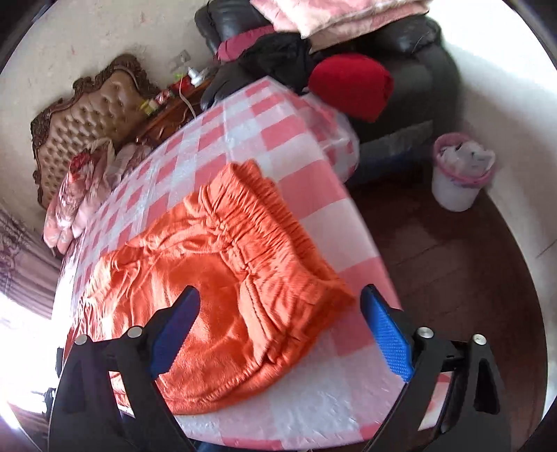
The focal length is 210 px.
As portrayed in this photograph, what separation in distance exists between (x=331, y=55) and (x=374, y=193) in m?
0.57

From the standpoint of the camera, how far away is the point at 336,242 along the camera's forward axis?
0.16 metres

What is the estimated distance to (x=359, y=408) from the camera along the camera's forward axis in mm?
95

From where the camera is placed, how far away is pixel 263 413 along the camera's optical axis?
0.378ft

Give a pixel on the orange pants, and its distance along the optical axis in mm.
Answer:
(223,289), 160 mm

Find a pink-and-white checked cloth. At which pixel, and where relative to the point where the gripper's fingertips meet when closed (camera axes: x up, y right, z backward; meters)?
[244,115], offset (0.239, -0.064, -0.205)

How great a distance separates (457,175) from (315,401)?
28.28 inches

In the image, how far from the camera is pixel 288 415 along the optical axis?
10.9 cm

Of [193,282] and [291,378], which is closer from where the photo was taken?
[291,378]

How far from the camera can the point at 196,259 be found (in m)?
0.18

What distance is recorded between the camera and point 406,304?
595 mm

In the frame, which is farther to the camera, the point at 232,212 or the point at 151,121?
the point at 151,121

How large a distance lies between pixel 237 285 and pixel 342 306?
0.255ft

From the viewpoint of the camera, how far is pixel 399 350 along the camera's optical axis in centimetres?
6.4

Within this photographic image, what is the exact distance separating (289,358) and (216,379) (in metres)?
0.06

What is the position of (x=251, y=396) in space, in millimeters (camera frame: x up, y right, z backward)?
(-117, -21, -118)

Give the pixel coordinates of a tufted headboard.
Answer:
(84, 122)

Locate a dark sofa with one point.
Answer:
(418, 70)

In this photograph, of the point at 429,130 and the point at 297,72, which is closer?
the point at 297,72

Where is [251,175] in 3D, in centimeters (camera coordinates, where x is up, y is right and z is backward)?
(4.9, -2.5, -18.4)

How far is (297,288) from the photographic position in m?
0.12

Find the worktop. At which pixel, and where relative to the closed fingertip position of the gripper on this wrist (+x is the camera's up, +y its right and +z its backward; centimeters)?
[313,223], offset (4.3, 2.6, -4.5)

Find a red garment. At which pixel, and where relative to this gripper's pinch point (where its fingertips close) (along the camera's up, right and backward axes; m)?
(352, 85), offset (0.391, 0.174, -0.285)
